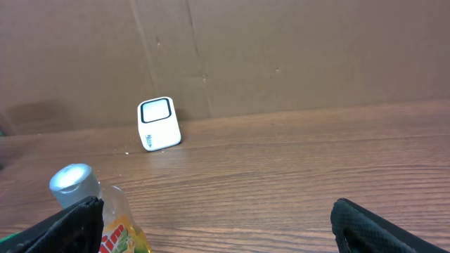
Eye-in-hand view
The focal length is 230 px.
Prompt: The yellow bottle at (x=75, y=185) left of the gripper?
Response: Yes.

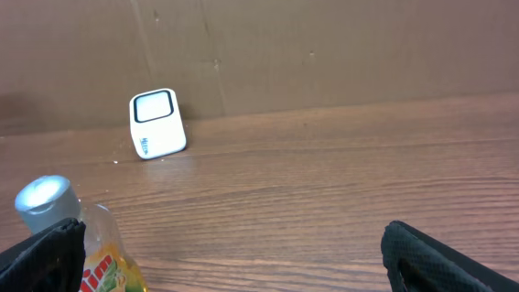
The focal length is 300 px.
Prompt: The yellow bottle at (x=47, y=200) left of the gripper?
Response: Yes.

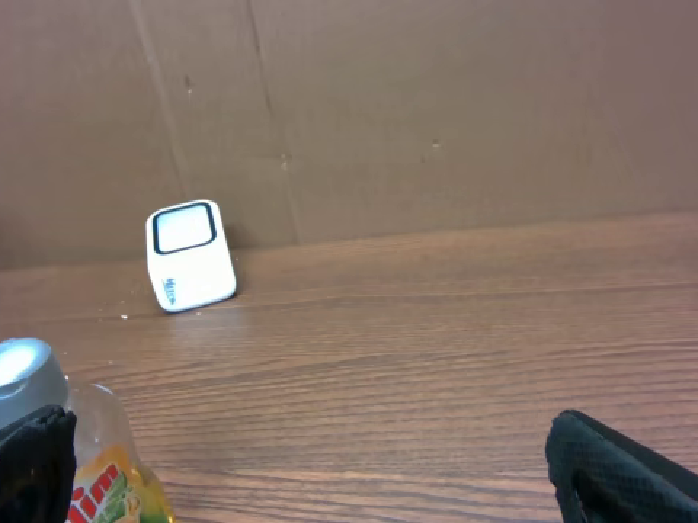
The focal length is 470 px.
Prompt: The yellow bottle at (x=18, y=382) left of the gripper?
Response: Yes.

